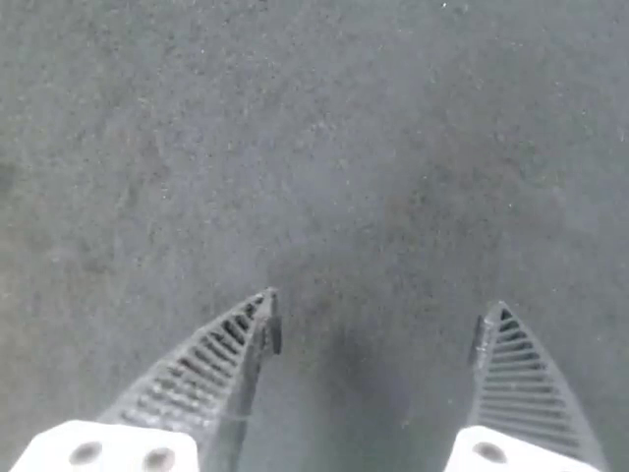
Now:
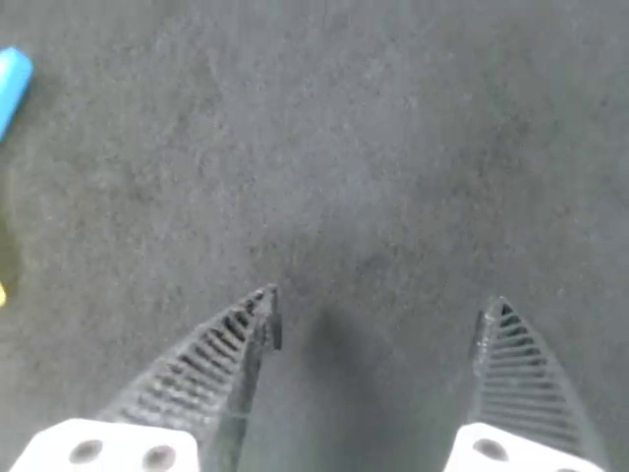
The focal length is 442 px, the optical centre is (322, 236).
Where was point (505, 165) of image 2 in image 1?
[440, 204]
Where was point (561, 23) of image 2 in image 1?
[478, 72]
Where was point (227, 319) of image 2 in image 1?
on the gripper
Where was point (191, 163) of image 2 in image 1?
[145, 229]
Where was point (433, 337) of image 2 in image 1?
[389, 374]
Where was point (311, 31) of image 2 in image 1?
[251, 99]
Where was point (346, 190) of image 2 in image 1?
[295, 240]
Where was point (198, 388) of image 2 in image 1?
moved
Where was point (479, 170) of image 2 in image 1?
[416, 211]
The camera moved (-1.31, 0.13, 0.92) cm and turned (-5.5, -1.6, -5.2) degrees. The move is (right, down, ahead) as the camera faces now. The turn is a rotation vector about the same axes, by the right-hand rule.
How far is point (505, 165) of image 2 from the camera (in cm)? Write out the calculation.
Same point in image 1: (440, 204)
Lens distortion: small
Without the rotation = (440, 204) rotated by (5.5, 1.6, 5.2) degrees = (459, 172)
Disparity in x = 459 - 505 = -46 px
Pixels from centre = 459 - 322 = 137 px
Depth = (focal length · move right - pixels from centre · move ahead) / disparity = (442 · (-1.31) - 137 · 0.92) / (-46) = (-579.02 - 126.04) / (-46) = -705.06 / (-46) = 15.3 cm
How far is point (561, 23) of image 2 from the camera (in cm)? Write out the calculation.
Same point in image 1: (478, 72)
Lens distortion: small
Without the rotation = (478, 72) rotated by (5.5, 1.6, 5.2) degrees = (516, 36)
Disparity in x = 516 - 561 = -45 px
Pixels from centre = 516 - 322 = 194 px
Depth = (focal length · move right - pixels from centre · move ahead) / disparity = (442 · (-1.31) - 194 · 0.92) / (-45) = (-579.02 - 178.48) / (-45) = -757.5 / (-45) = 16.8 cm
